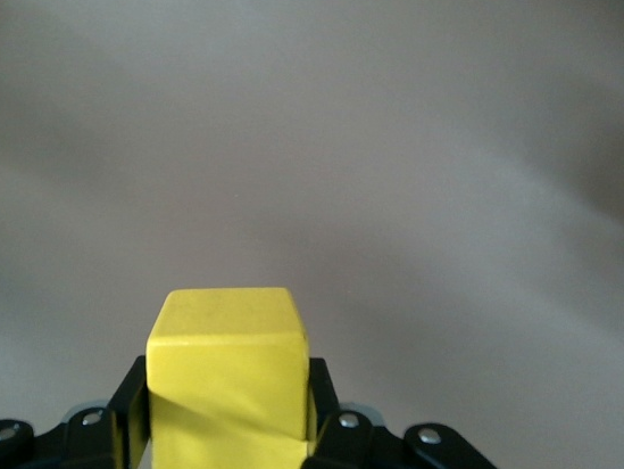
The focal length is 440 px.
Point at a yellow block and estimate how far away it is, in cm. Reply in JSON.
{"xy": [226, 347], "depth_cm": 13.3}
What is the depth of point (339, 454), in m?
0.10
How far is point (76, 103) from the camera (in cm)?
44.7
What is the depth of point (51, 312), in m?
0.51
